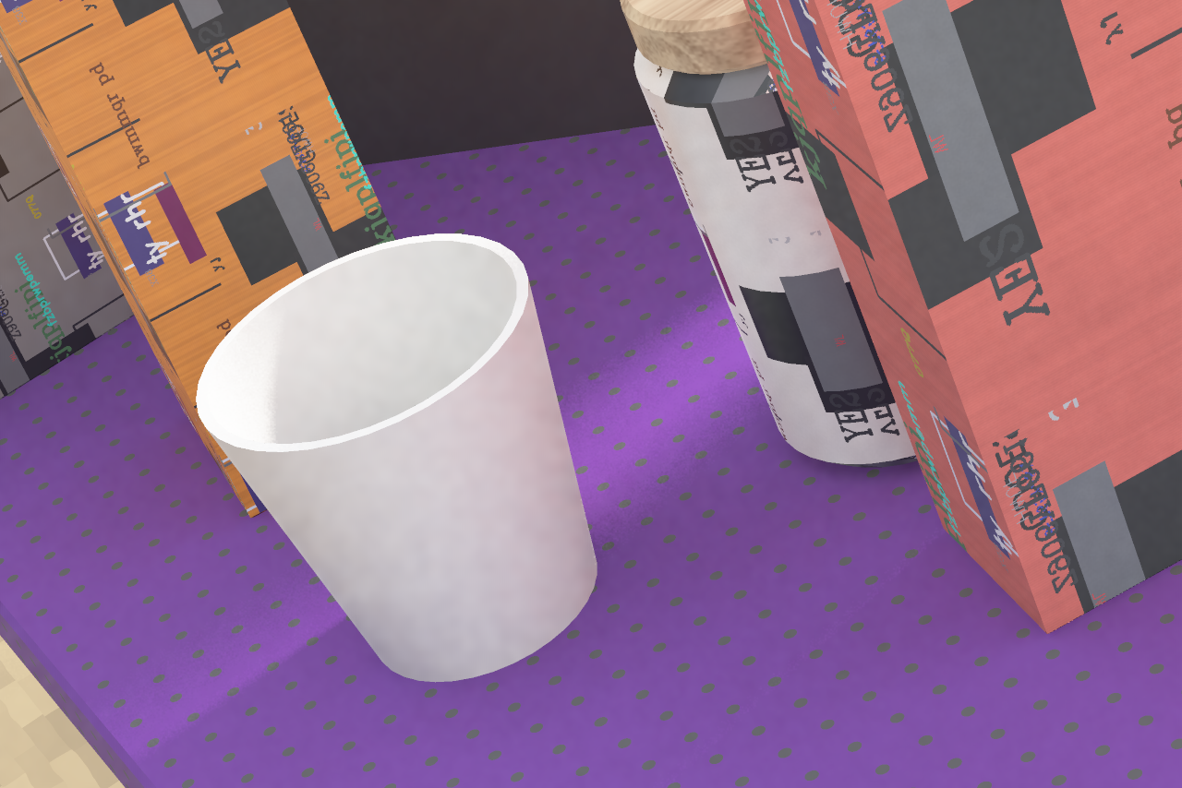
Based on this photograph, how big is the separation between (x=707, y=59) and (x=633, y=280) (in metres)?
0.189

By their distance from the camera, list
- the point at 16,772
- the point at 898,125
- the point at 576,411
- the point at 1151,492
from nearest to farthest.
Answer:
1. the point at 898,125
2. the point at 1151,492
3. the point at 576,411
4. the point at 16,772

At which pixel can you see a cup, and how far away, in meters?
(429,484), 0.855 meters

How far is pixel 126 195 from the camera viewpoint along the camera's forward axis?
940mm

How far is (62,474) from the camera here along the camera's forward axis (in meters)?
1.050

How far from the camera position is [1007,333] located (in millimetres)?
792

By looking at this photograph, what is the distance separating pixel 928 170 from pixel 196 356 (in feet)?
0.882

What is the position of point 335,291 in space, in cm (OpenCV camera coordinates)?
(-6.5, -2.6, 91.5)

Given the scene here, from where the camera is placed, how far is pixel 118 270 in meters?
0.984

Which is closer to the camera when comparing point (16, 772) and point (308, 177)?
point (308, 177)

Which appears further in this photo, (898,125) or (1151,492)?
(1151,492)

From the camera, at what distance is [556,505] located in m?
0.886

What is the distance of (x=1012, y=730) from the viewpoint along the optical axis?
0.809 m

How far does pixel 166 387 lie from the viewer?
1070mm

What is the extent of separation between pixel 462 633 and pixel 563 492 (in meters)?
0.043

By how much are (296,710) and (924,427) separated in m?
0.182

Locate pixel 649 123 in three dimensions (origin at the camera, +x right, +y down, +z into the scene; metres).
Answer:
(0.018, -0.082, 1.095)

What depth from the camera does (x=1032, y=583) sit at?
82.3 cm
